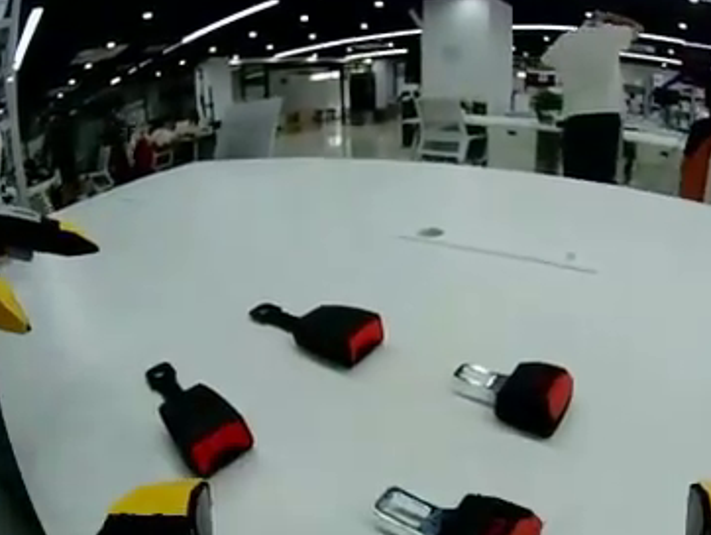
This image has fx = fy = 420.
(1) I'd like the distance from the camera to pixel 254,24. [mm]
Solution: 5916 mm
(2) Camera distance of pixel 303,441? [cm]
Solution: 28.0 cm
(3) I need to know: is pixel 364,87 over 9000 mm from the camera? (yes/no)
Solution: no
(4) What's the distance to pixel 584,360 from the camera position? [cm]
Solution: 32.0 cm
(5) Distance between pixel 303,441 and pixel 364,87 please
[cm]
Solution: 669.3 cm
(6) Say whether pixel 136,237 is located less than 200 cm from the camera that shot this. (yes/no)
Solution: yes
